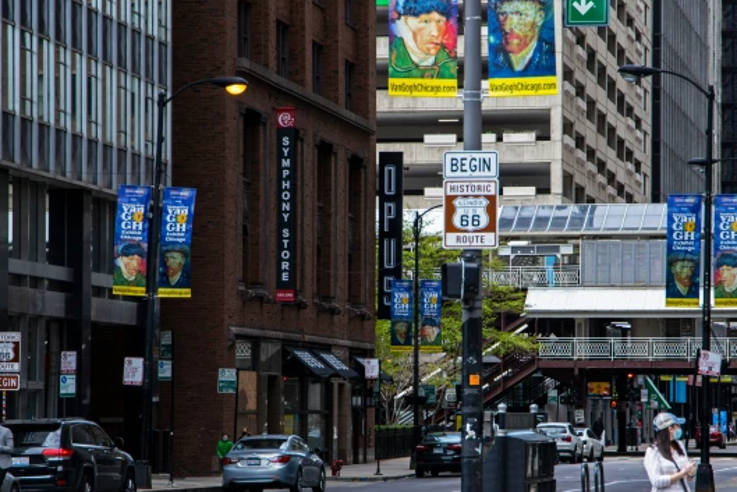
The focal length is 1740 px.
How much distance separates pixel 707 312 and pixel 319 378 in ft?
76.8

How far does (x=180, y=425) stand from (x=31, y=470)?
21199 millimetres

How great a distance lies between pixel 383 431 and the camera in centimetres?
7025

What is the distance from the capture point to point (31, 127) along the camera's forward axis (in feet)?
141

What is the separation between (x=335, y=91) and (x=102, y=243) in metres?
15.8

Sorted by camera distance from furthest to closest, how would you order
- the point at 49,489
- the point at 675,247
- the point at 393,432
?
the point at 393,432 → the point at 675,247 → the point at 49,489

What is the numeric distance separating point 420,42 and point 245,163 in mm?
34786

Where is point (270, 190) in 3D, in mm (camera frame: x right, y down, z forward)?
(-3100, -1771, 55475)

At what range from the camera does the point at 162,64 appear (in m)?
51.2

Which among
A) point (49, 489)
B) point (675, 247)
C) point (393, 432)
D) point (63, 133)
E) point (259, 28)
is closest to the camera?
point (49, 489)

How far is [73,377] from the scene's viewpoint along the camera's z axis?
1457 inches

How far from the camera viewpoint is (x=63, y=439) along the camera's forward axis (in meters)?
30.3

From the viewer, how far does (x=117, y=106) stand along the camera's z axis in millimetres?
48556

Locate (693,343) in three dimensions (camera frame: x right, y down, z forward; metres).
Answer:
(14.50, 4.35, 77.09)

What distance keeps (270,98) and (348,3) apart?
34.5 ft

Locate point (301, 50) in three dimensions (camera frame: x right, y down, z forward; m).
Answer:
(-2.24, -6.55, 58.61)

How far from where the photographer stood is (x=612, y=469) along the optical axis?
193 feet

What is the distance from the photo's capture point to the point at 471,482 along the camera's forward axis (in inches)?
740

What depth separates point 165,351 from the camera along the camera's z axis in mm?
50341

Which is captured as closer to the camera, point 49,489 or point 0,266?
point 49,489

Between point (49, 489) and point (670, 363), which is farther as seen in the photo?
point (670, 363)

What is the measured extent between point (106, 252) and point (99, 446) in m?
17.5

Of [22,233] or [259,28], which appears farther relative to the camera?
[259,28]
